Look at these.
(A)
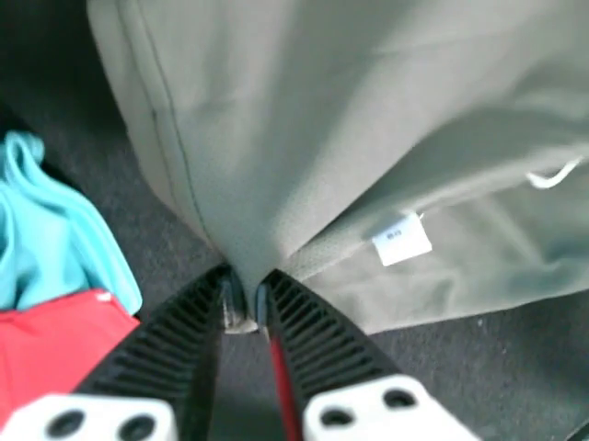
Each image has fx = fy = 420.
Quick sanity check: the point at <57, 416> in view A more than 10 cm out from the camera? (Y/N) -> N
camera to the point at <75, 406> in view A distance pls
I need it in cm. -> 7.8 cm
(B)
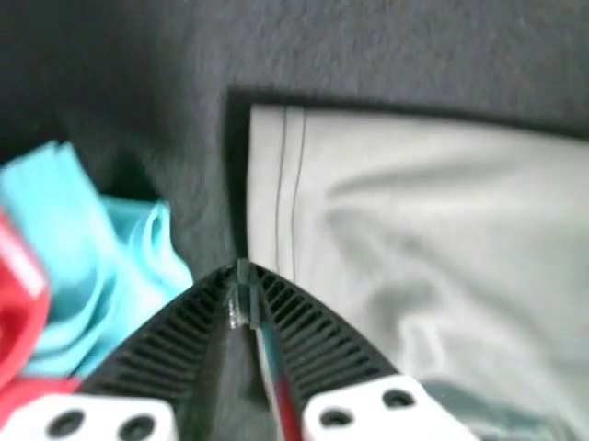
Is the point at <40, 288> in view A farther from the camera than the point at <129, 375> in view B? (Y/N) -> Y
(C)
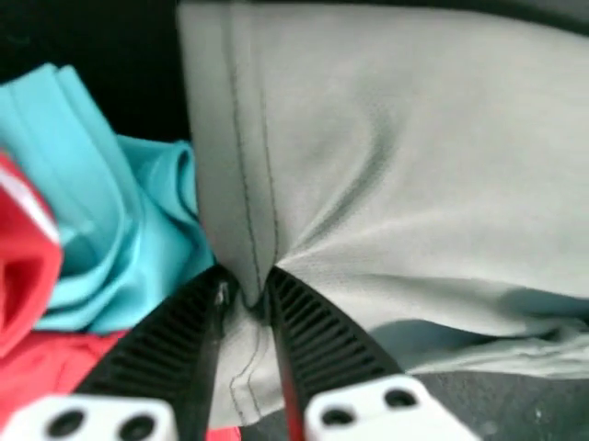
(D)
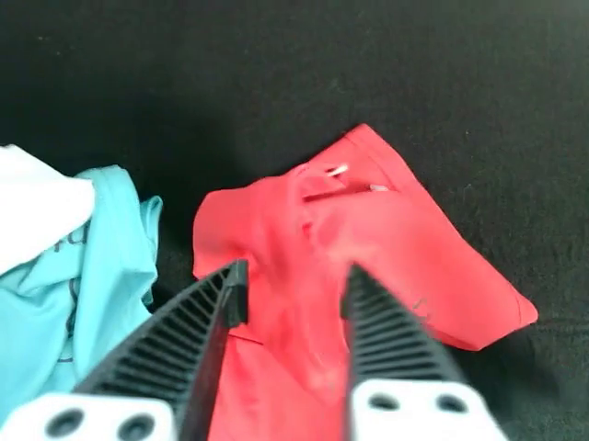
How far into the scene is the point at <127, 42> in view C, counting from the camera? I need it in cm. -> 12.7 cm
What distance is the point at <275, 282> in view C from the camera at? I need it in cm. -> 12.0 cm
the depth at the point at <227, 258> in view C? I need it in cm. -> 12.9 cm
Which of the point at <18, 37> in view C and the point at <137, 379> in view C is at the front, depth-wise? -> the point at <137, 379> in view C
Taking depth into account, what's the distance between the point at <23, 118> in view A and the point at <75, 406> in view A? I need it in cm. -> 13.8 cm
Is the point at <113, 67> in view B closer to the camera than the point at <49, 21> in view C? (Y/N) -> N
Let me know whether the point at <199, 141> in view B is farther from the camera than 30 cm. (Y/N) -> N
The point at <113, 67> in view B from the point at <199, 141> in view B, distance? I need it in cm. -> 4.0 cm
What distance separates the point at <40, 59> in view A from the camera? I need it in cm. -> 16.3 cm
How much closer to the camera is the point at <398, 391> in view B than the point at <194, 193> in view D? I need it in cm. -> 22.2 cm
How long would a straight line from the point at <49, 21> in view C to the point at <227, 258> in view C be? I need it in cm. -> 8.8 cm
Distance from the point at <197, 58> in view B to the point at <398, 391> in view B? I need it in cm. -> 12.8 cm
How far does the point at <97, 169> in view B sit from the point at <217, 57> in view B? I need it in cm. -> 6.6 cm
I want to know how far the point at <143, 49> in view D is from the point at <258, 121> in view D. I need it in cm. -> 10.7 cm
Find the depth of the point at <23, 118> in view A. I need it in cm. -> 17.1 cm
